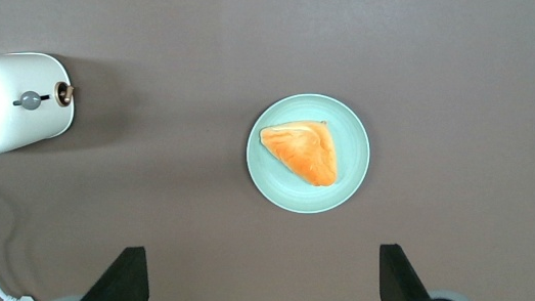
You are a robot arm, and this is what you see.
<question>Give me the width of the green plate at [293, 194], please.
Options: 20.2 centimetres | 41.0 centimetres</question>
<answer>20.2 centimetres</answer>
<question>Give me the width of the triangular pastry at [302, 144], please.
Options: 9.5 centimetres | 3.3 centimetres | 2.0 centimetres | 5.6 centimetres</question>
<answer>9.5 centimetres</answer>
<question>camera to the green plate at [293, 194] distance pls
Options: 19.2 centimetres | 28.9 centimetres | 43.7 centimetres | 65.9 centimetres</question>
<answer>65.9 centimetres</answer>
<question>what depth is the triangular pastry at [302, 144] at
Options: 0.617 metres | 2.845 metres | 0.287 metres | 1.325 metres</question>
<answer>0.617 metres</answer>
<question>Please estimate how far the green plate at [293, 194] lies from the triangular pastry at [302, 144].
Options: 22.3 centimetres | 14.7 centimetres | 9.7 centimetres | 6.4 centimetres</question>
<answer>9.7 centimetres</answer>
